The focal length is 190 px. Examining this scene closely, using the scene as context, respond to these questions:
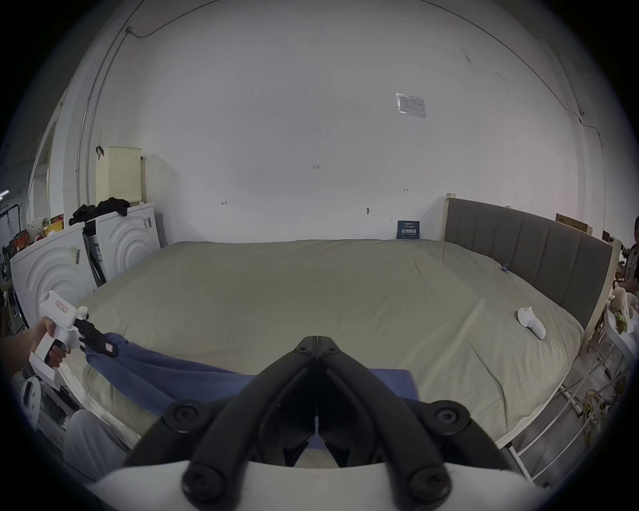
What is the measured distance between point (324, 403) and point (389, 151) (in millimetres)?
1330

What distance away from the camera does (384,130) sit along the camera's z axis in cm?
101.9

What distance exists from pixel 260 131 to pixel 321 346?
1.321 m

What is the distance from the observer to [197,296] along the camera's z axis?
1.737 feet

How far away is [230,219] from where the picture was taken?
1.211 meters

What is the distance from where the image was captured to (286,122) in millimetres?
1007

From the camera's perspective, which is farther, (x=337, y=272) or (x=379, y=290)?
(x=337, y=272)

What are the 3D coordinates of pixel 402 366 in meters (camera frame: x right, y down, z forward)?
(0.160, 0.215, 0.305)

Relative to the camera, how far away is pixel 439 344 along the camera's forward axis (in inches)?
13.44

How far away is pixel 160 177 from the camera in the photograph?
3.553 feet

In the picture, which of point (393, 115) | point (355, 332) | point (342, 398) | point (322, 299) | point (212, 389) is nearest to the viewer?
point (342, 398)

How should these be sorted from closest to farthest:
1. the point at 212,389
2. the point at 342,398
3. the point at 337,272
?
the point at 342,398 < the point at 212,389 < the point at 337,272

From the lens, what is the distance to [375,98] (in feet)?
3.083

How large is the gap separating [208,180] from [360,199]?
3.486 feet

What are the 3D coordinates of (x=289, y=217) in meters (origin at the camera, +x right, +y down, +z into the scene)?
(-0.199, -0.252, 1.212)

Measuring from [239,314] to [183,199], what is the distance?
1.219 meters

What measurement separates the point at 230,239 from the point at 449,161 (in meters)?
1.702

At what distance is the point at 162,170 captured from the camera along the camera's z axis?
3.501 feet

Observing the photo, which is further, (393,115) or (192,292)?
(393,115)

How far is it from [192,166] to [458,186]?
77.88 inches

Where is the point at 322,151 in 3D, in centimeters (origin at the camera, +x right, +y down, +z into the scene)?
(1.6, -65.5, 107.7)

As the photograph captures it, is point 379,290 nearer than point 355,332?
No

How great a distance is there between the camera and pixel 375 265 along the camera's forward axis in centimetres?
77.2
